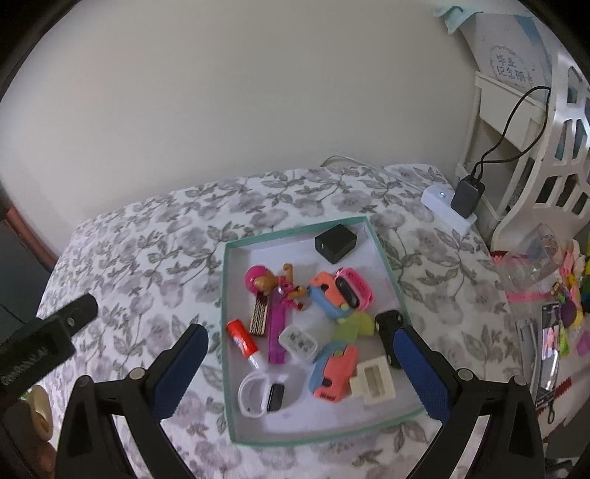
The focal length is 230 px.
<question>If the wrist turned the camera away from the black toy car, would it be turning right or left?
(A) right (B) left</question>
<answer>B</answer>
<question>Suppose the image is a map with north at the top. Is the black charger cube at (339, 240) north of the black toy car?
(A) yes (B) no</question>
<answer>A</answer>
